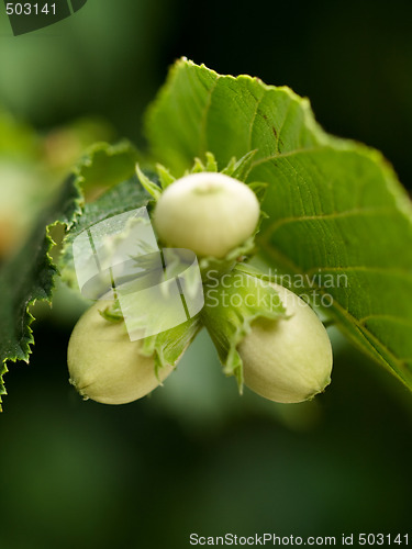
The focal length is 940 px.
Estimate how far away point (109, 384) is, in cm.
14.2
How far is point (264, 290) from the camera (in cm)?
14.4
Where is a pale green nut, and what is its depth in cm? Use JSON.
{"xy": [287, 354], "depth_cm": 13.9}
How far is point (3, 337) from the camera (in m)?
0.165
